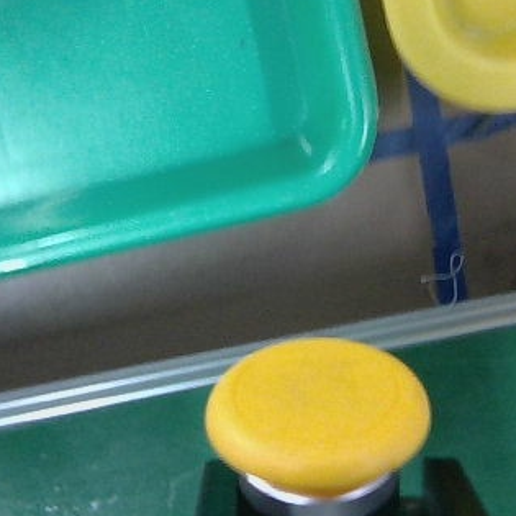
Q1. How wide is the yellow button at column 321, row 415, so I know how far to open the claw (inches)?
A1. About 1.7 in across.

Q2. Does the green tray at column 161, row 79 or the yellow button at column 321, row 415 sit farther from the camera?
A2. The green tray is further.

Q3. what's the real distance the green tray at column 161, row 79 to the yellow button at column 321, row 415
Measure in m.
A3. About 0.154 m, straight-line.

